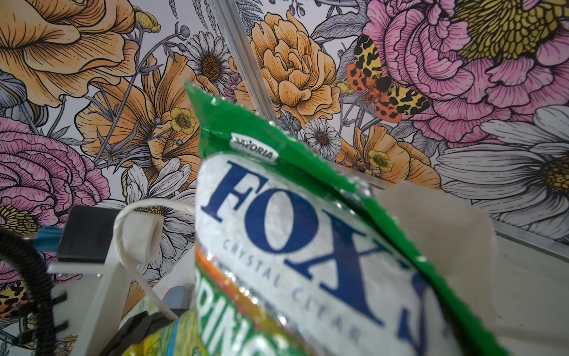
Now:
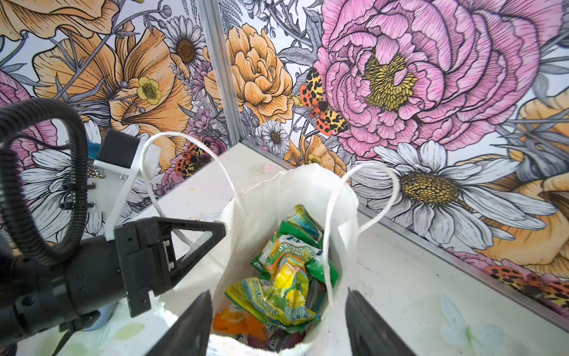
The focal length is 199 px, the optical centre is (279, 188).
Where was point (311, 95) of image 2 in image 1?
[364, 75]
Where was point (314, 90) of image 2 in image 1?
[367, 66]
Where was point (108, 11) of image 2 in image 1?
[130, 51]
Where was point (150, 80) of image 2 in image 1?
[182, 109]
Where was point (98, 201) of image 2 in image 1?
[71, 318]
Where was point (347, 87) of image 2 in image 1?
[422, 44]
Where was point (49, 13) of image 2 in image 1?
[78, 72]
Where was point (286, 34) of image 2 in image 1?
[318, 4]
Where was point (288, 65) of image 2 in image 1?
[326, 44]
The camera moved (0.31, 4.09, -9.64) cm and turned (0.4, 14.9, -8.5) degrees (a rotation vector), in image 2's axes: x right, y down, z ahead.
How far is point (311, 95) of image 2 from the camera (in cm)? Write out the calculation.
Same point in image 1: (364, 75)
Lens distortion: small, but non-square pixels can throw off triangulation
Estimated depth ≈ 49.3 cm
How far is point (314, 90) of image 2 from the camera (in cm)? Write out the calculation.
Same point in image 1: (367, 66)
Lens distortion: small, but non-square pixels can throw off triangulation
Estimated depth ≈ 48.0 cm
